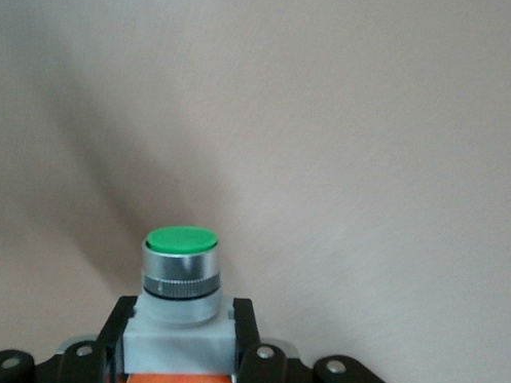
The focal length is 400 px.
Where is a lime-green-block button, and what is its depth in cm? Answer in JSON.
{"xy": [171, 239], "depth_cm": 13.5}
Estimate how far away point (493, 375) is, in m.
0.215
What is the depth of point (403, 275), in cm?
20.3
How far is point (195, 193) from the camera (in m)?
0.191
